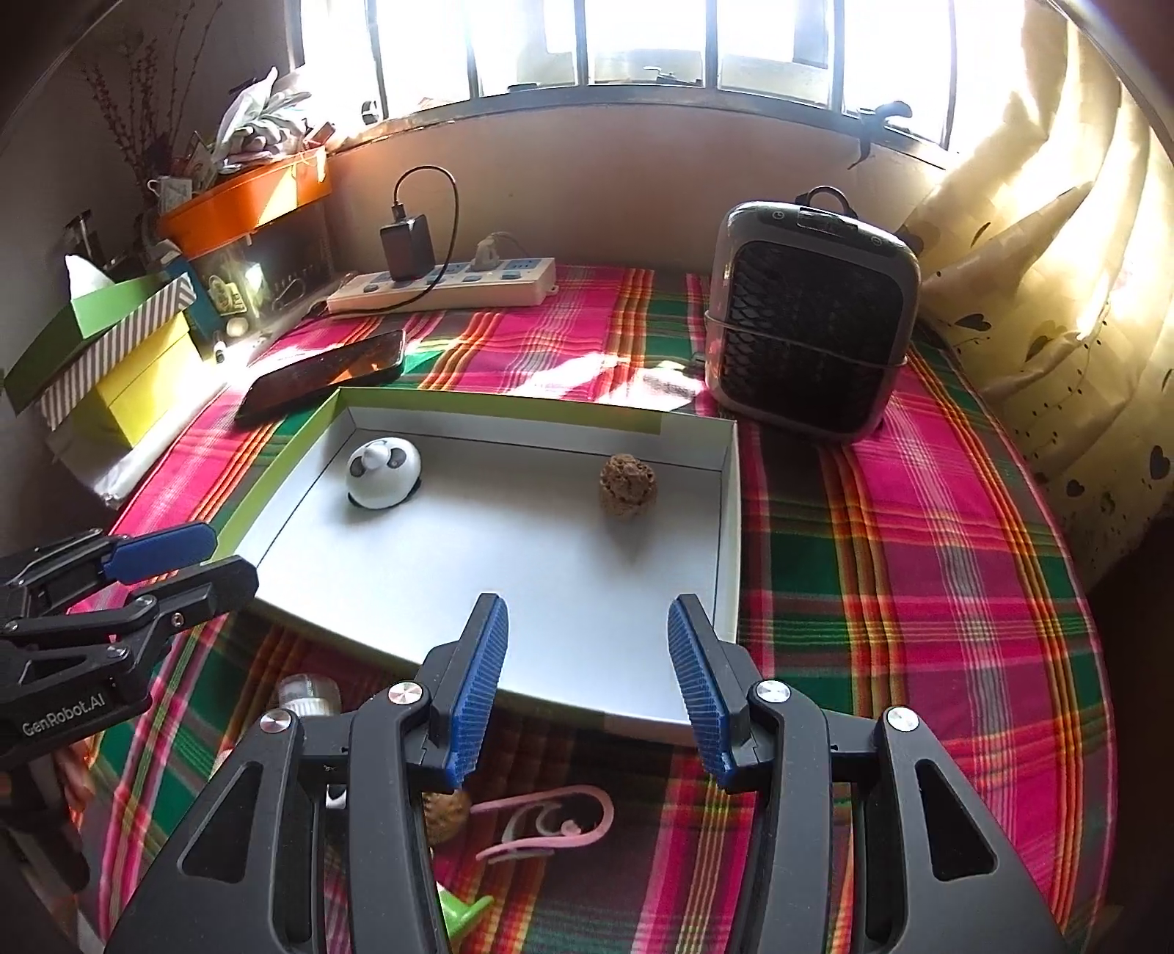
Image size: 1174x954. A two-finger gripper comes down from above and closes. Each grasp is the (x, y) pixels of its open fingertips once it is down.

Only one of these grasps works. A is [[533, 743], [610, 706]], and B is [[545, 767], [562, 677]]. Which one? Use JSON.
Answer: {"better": "B", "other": "slips"}

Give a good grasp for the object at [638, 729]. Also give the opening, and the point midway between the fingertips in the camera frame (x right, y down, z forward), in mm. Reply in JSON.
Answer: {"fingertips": [[586, 762], [601, 697]], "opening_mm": 25, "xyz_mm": [3, 83, 143]}

